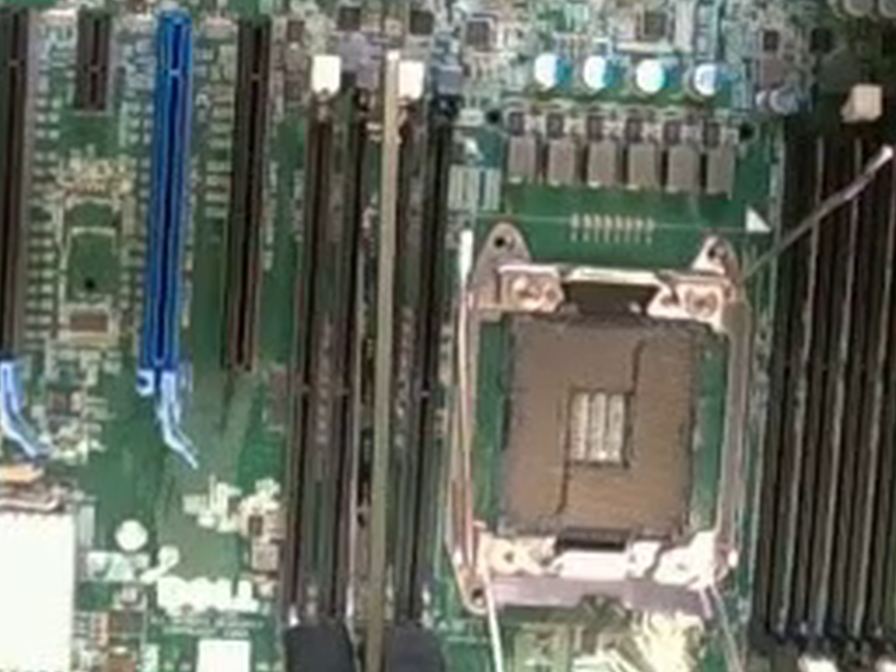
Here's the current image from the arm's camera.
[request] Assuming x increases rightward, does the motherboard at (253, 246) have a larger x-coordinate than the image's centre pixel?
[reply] no
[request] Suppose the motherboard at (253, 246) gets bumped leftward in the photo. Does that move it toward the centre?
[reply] no
